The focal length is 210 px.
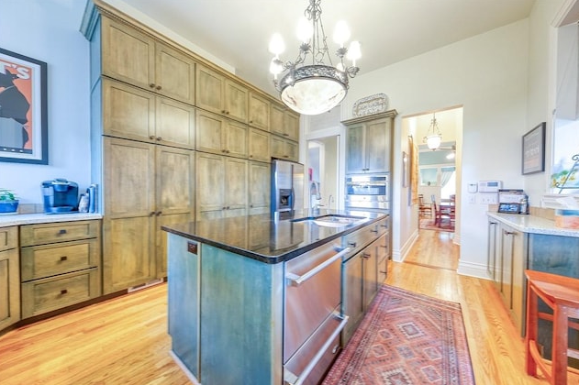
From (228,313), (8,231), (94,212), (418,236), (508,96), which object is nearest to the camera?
(228,313)

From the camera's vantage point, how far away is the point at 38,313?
1.81 m

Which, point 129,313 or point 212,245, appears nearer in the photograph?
point 212,245

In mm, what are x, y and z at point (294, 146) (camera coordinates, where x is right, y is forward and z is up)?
(99, 4746, 1039)

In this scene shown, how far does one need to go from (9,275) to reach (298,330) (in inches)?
92.4

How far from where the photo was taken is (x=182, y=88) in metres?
2.71

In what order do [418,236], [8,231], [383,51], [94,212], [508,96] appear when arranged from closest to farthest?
[8,231] < [94,212] < [508,96] < [383,51] < [418,236]

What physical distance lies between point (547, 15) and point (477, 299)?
9.95ft

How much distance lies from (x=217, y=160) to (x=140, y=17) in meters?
1.95

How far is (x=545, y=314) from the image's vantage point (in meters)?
1.37

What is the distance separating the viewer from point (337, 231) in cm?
135

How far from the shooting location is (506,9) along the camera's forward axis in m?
2.60

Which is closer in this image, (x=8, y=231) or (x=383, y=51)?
(x=8, y=231)

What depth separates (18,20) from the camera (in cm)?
207

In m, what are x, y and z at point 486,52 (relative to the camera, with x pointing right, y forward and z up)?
(2.76, 2.98, 1.96)

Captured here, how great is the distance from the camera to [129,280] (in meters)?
2.27

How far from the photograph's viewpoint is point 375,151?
371 centimetres

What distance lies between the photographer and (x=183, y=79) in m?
2.73

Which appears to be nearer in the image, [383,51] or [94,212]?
[94,212]

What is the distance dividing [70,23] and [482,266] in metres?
5.90

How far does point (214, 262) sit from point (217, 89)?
2851mm

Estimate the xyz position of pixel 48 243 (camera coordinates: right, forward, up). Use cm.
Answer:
(-211, 184, -44)

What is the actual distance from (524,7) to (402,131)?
6.07 ft
